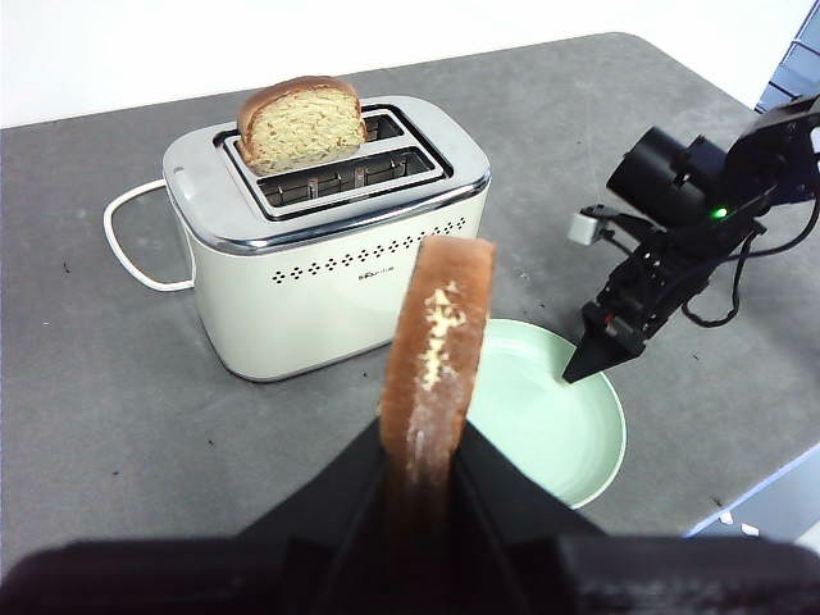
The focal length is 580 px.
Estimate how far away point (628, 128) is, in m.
0.901
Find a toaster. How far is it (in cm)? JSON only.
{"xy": [327, 245], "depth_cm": 40.9}
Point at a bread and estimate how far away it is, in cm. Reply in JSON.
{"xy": [438, 347], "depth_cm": 9.9}
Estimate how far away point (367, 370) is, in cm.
55.2
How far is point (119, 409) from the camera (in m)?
0.500
